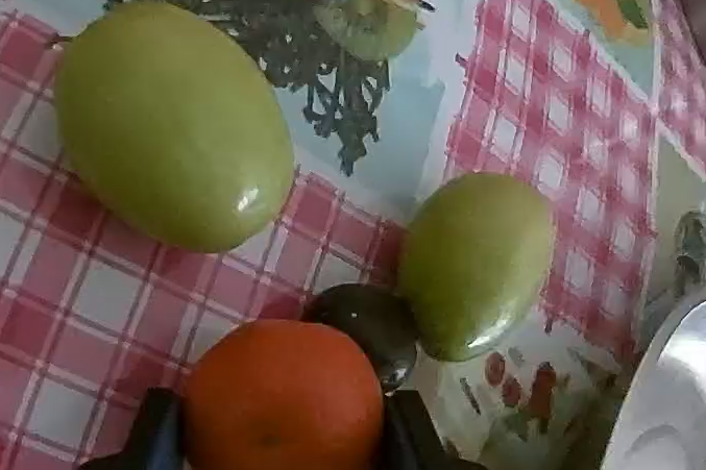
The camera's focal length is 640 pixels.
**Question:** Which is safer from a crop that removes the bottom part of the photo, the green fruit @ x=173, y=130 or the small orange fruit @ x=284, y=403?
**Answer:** the green fruit

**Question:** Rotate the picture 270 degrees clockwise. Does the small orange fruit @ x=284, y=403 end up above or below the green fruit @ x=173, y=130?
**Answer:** above

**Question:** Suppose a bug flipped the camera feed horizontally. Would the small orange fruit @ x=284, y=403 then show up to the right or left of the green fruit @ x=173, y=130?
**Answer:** left

